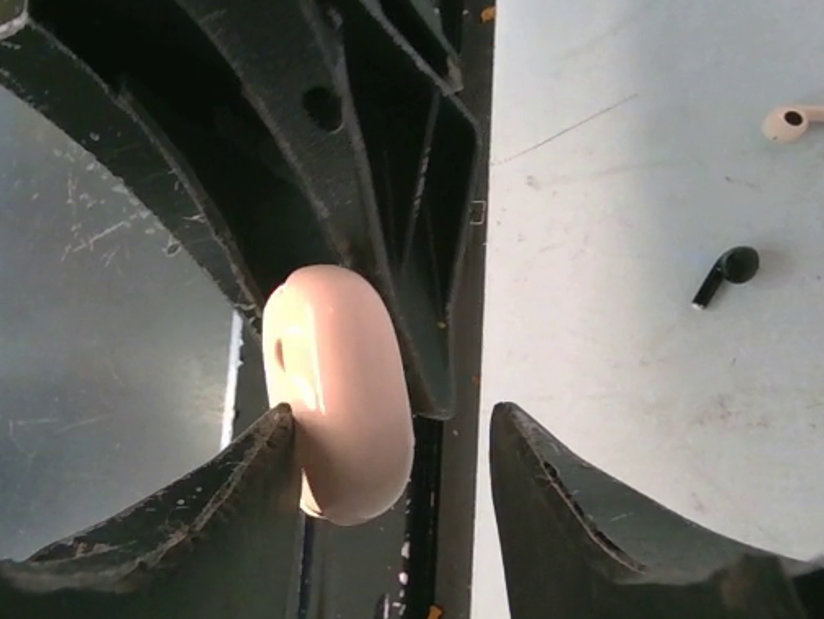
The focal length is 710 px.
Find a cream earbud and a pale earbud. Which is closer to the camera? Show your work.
Cream earbud: pixel (787, 121), depth ≈ 28.5 cm
Pale earbud: pixel (332, 350), depth ≈ 14.2 cm
Compare the depths: 14.2 < 28.5
Answer: pale earbud
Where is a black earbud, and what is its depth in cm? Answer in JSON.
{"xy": [739, 260], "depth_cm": 28.2}
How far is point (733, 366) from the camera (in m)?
0.285
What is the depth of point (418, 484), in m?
0.349
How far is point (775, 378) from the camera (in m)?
0.276
